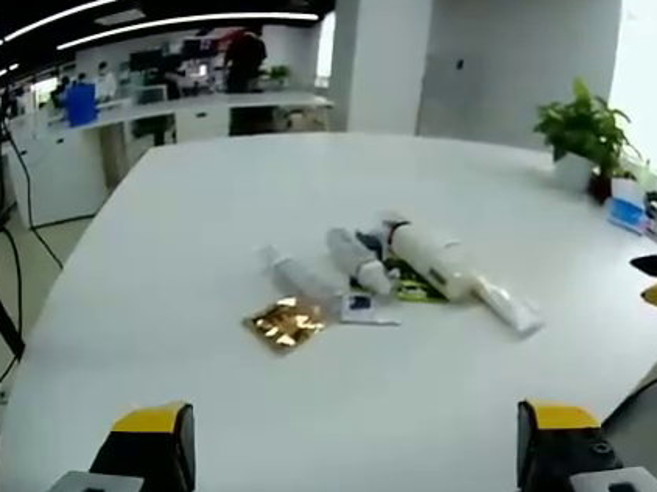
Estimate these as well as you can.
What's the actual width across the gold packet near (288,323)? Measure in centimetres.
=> Approximately 6.6 cm.
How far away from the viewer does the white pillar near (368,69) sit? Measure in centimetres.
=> 248.4 cm, roughly.
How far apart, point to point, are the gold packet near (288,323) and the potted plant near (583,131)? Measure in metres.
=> Approximately 1.024 m.
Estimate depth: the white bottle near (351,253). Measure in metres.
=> The white bottle near (351,253) sits about 0.387 m away.
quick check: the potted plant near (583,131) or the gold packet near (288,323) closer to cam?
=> The gold packet, I think.
